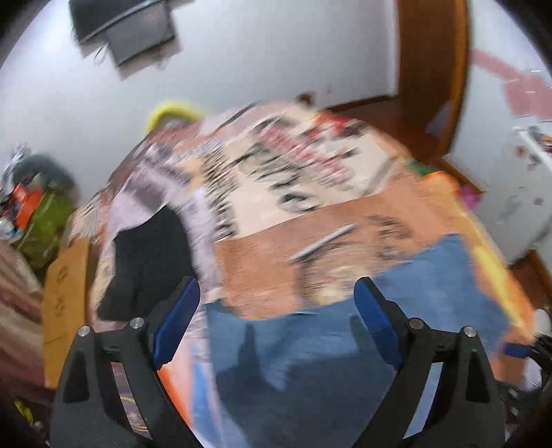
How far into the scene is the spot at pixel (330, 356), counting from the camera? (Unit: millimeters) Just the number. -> 179
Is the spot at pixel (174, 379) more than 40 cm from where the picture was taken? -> no
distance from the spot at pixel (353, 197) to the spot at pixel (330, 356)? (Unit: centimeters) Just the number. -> 26.4
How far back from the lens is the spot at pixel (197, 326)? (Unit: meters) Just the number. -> 0.239
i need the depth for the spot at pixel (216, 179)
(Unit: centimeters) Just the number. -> 48.4
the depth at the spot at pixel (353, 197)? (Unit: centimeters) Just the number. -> 35.5
